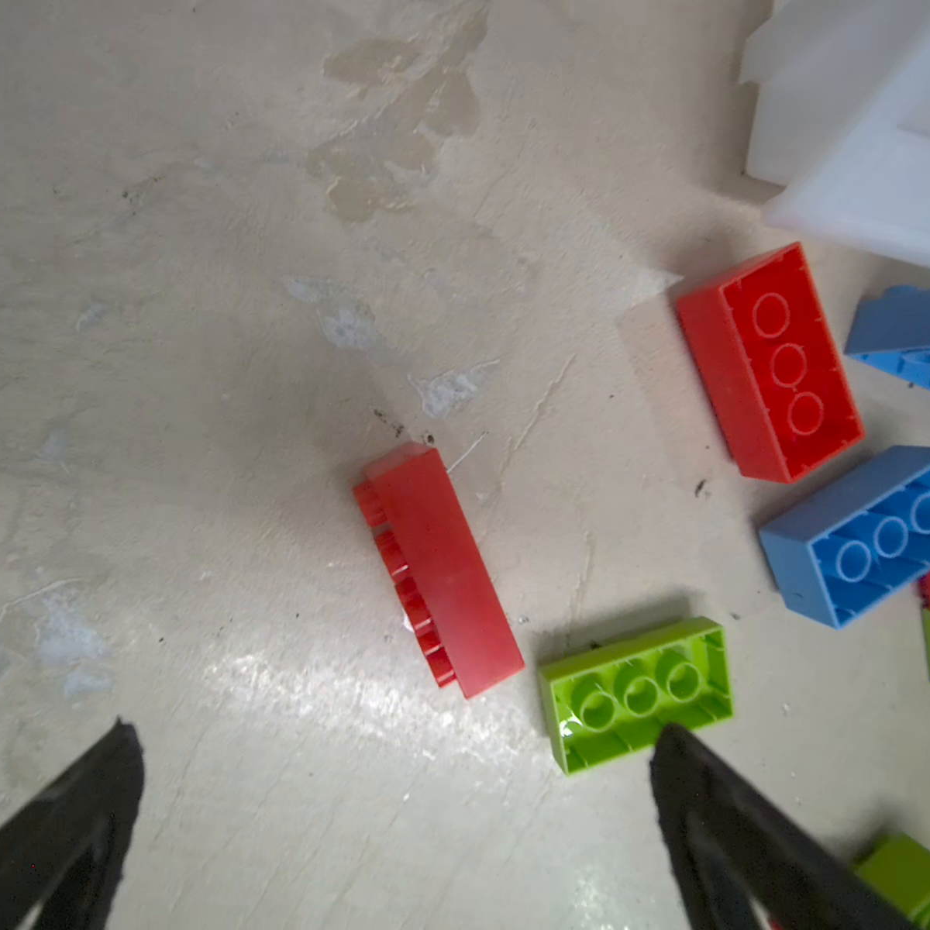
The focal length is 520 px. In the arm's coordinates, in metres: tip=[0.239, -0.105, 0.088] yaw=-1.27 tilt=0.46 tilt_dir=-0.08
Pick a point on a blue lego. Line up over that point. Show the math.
Blue lego: pixel (893, 518)
Going straight down, the gripper lands at: (349, 609)
Gap right in the image ≈ 0.180 m
Gap up in the image ≈ 0.026 m
Image right, in the arm's axes = (cos(yaw), sin(yaw)) = (cos(-1.27), sin(-1.27)) = (0.296, -0.955)
Image up, in the arm's axes = (-sin(yaw), cos(yaw)) = (0.955, 0.296)
Move = gap right × image right + gap up × image up = 0.180 × (0.296, -0.955) + 0.026 × (0.955, 0.296) = (0.078, -0.164) m
New position = tip + move = (0.239, -0.105) + (0.078, -0.164) = (0.317, -0.269) m
Length of the move = √(0.078² + (-0.164)²) = 0.182 m
Already lined up (within 0.02 m)? 0.182 ≥ 0.02, so no
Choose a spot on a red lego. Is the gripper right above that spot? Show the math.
Red lego: pixel (753, 321)
Going straight down, the gripper lands at: (349, 609)
Gap right in the image ≈ 0.124 m
Gap up in the image ≈ 0.085 m
Image right, in the arm's axes = (cos(yaw), sin(yaw)) = (cos(-1.27), sin(-1.27)) = (0.296, -0.955)
Image up, in the arm's axes = (-sin(yaw), cos(yaw)) = (0.955, 0.296)
Move = gap right × image right + gap up × image up = 0.124 × (0.296, -0.955) + 0.085 × (0.955, 0.296) = (0.118, -0.093) m
New position = tip + move = (0.239, -0.105) + (0.118, -0.093) = (0.357, -0.198) m
Length of the move = √(0.118² + (-0.093)²) = 0.150 m
Lined up (within 0.02 m)? 0.150 ≥ 0.02, so no
